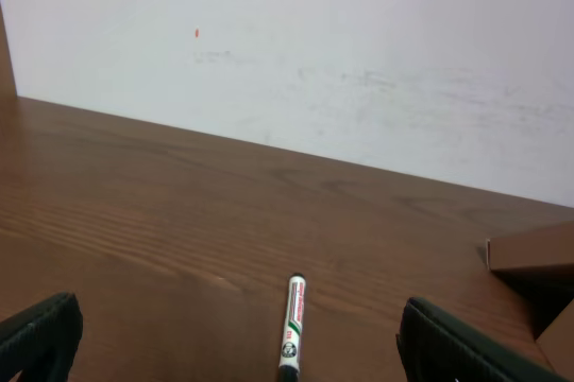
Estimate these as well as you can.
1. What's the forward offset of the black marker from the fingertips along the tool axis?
It's 9.9 centimetres.
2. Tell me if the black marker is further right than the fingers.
Yep.
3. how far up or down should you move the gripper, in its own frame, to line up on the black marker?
Offset is 15.2 centimetres down.
